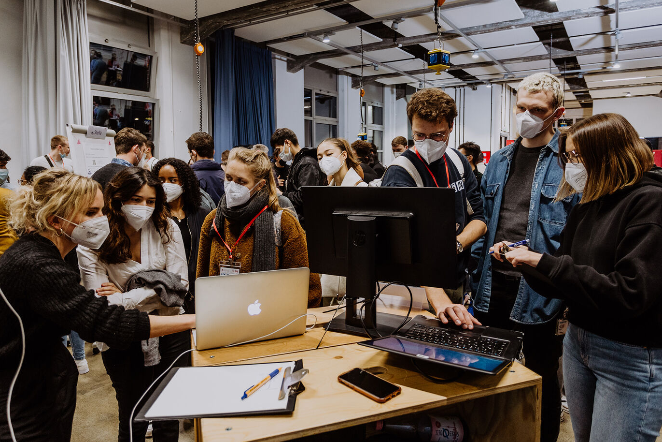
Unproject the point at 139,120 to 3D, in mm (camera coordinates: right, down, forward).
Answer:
(-2508, -1311, 5739)

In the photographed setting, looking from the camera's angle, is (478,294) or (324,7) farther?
(324,7)

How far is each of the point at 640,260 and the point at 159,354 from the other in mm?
1783

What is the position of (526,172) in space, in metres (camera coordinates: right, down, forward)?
(0.84, -0.21, 1.88)

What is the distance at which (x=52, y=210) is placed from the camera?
56.7 inches

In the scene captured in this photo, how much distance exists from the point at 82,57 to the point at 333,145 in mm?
3493

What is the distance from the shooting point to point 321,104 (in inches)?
355

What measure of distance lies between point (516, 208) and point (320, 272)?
907 millimetres

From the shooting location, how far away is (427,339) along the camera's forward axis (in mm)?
1314

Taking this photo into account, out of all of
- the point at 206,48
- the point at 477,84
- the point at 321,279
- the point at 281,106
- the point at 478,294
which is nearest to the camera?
the point at 478,294

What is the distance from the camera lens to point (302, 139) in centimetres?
794

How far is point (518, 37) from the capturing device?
268 inches

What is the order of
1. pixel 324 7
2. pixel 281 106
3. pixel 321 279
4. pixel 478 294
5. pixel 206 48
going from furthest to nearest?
pixel 281 106 → pixel 206 48 → pixel 324 7 → pixel 321 279 → pixel 478 294

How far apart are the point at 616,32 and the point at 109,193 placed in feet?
22.9

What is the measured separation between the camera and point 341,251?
1.49 metres

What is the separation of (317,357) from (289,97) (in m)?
6.75

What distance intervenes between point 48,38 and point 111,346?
4.39 metres

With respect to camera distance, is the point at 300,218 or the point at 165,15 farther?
the point at 165,15

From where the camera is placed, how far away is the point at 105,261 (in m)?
1.85

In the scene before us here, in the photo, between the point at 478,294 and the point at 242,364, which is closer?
the point at 242,364

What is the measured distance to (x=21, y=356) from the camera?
1.34 meters

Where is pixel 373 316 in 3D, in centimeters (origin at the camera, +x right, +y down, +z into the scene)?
(15, 33, 153)

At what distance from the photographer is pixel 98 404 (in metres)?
2.79
